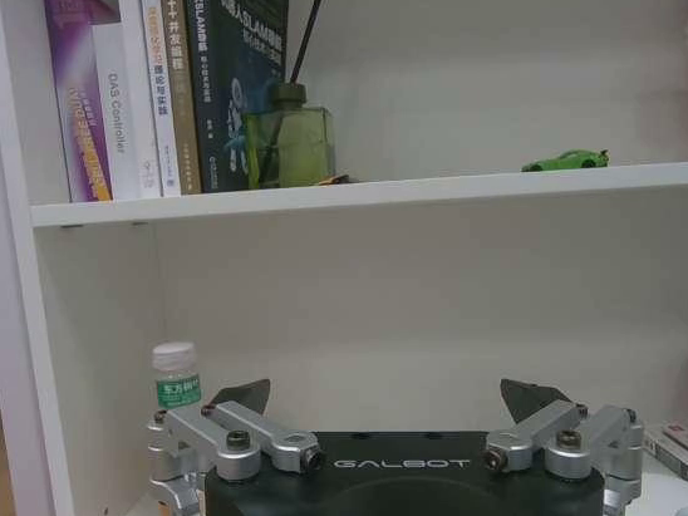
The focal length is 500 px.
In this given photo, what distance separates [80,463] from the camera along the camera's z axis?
18.90 inches

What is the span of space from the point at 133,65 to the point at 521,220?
0.483 m

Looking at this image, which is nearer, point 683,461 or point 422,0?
point 683,461

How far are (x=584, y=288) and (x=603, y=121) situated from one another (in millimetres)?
218

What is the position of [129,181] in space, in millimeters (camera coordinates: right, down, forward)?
(-210, -75, 492)

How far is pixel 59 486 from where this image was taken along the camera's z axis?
18.20 inches

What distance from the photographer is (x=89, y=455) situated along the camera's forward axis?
0.495 m

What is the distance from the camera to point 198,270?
0.683 metres

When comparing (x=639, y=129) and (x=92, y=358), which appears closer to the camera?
(x=92, y=358)

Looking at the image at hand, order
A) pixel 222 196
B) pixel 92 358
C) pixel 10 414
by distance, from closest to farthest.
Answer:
1. pixel 222 196
2. pixel 92 358
3. pixel 10 414

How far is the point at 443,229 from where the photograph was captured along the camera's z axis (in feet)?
2.144

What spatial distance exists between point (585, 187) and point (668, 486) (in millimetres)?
245

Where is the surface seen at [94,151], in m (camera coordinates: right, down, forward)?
(-0.244, -0.105, 0.493)

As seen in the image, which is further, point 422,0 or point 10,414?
point 10,414

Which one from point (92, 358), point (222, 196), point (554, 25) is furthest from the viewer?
point (554, 25)

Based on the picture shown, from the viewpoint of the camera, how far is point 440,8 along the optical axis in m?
0.629

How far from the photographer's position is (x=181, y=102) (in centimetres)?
47.6

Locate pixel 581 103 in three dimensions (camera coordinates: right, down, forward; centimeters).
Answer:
(30.6, -19.9, 62.8)

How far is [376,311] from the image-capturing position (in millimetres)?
670

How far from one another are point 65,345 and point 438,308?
437mm

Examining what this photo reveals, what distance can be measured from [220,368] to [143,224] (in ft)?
0.726

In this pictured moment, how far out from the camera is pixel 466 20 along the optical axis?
2.063 ft

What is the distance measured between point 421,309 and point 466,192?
0.916 feet
